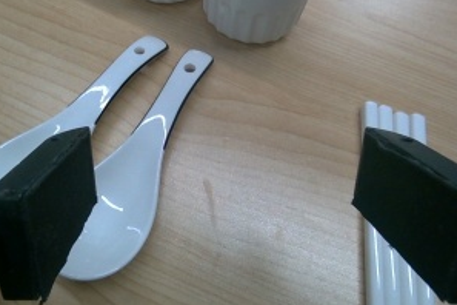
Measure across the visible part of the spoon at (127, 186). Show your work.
Actual size: about 9.7 cm
Endpoints: (94, 279), (164, 85)
Size in pixels = sqrt((164 - 94)^2 + (279 - 85)^2) = 206 px
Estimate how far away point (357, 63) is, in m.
0.202
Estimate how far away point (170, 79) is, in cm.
18.0
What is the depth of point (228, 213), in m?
0.159
